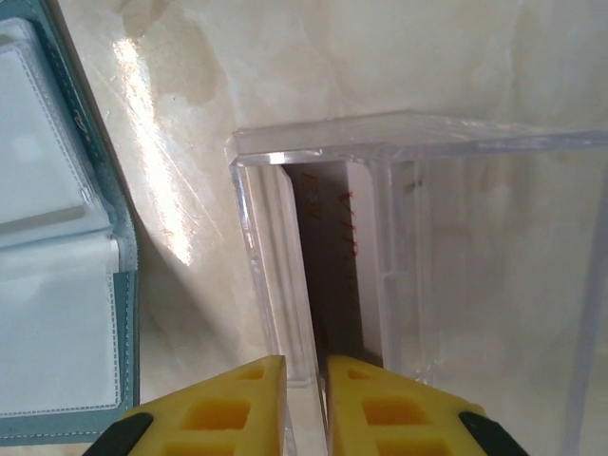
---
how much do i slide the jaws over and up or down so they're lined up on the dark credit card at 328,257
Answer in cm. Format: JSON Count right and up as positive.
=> {"right_cm": 0.6, "up_cm": 1.9}
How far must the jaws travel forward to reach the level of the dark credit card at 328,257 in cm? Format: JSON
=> {"result_cm": 2.5}
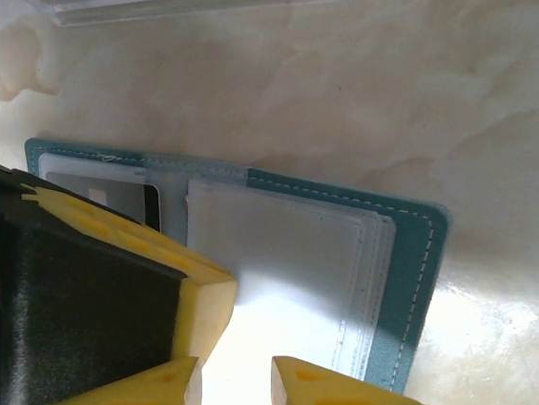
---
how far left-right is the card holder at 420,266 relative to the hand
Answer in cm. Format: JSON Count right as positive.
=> {"right_cm": 5.5}
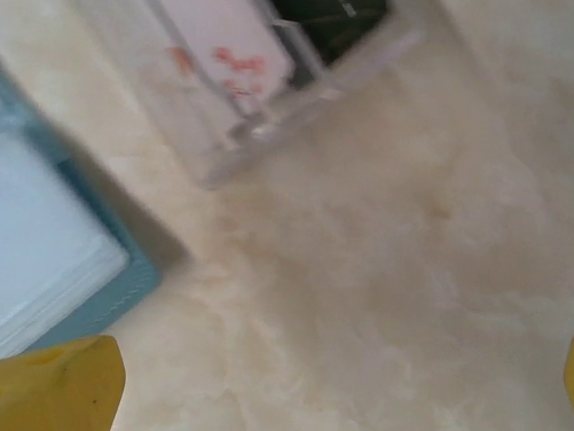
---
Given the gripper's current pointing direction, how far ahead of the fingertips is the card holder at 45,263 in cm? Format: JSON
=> {"result_cm": 6.9}
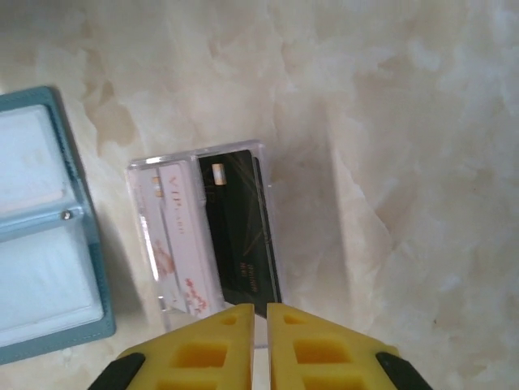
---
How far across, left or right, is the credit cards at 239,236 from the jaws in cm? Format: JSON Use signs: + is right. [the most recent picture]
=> {"right_cm": -1.0}
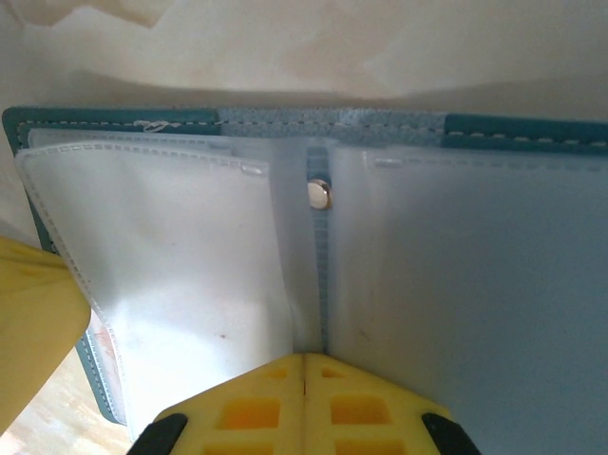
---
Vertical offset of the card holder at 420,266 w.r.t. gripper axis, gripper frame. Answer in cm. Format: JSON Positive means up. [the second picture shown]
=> {"up_cm": 1.4}
